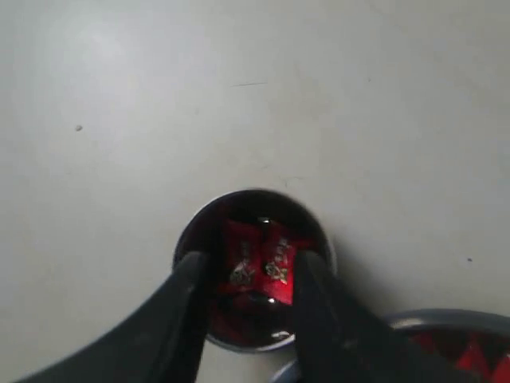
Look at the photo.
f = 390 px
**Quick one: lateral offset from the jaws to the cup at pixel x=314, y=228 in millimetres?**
27 right

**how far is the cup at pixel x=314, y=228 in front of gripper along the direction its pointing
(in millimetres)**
45

